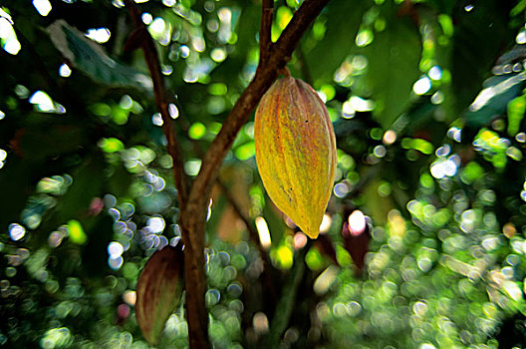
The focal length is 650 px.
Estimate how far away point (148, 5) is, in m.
1.092
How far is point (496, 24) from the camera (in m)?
0.821
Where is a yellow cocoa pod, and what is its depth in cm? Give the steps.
Pixel: (296, 151)
Endpoints: (286, 77), (310, 236)
Apparent size = √((310 − 286)² + (236 − 77)²) = 161 px
Real size ≈ 17.1 cm
Depth = focal length × real size ÷ apparent size = 650 × 17.1 ÷ 161 = 69.0 cm
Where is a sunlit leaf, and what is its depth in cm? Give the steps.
Pixel: (94, 58)
Endpoints: (47, 29), (149, 89)
Apparent size = √((149 − 47)² + (89 − 29)²) = 118 px
Real size ≈ 15.6 cm
Depth = focal length × real size ÷ apparent size = 650 × 15.6 ÷ 118 = 85.9 cm
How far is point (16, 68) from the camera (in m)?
1.031
